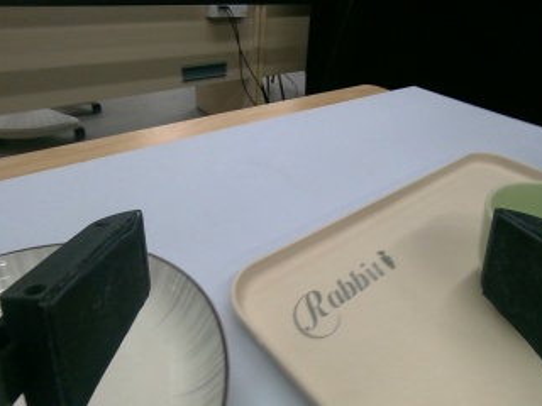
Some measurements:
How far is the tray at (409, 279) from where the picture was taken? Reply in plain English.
26.1 cm, roughly.
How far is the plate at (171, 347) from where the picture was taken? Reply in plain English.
19.6 cm, roughly.
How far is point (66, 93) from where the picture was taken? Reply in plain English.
123.3 cm, roughly.
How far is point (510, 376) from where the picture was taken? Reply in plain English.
20.2 cm, roughly.
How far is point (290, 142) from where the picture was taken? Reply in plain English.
44.5 cm, roughly.
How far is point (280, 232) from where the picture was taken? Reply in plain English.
30.0 cm, roughly.
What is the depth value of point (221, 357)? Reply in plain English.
Roughly 17.3 cm from the viewpoint.
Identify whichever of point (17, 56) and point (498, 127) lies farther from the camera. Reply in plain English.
I'd go with point (17, 56).
